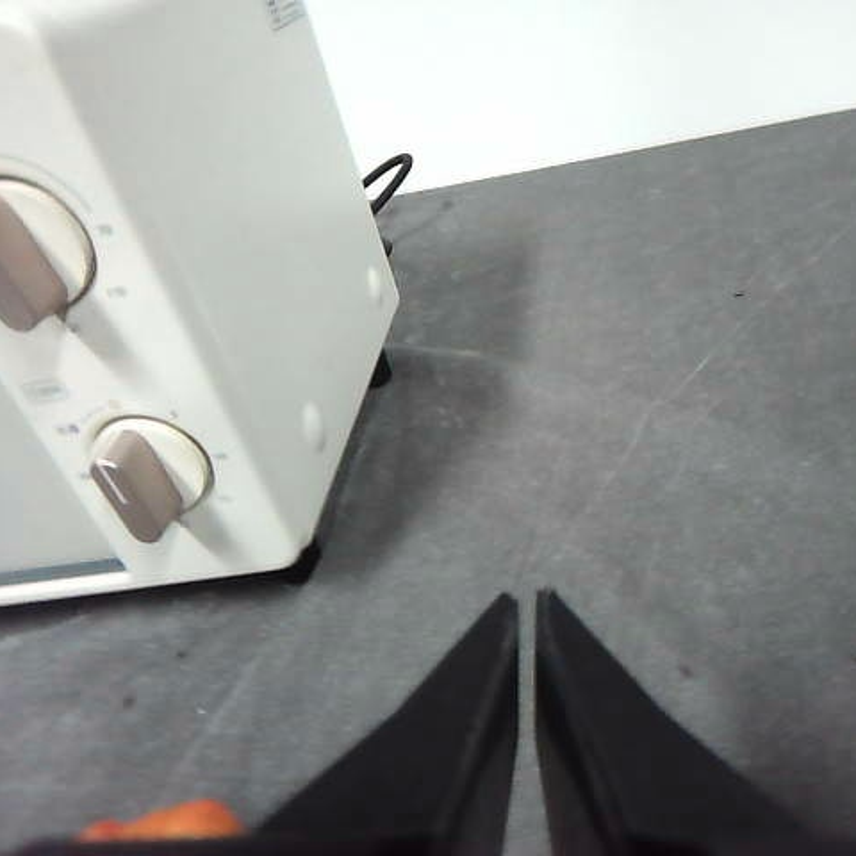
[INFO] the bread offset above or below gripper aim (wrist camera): down by 11.8 cm
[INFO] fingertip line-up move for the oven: left by 10.1 cm, up by 2.7 cm
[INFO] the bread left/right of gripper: left
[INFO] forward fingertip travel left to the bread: 7.0 cm
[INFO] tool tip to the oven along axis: 11.5 cm
